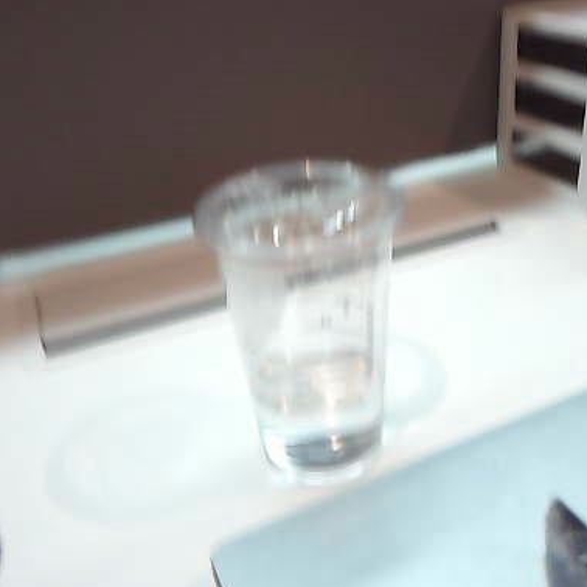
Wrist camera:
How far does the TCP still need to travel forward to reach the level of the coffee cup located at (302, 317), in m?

Looks like 0.184 m.

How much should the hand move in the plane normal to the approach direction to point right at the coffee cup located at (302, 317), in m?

The gripper should go 0.007 m to the left and 0.092 m down.

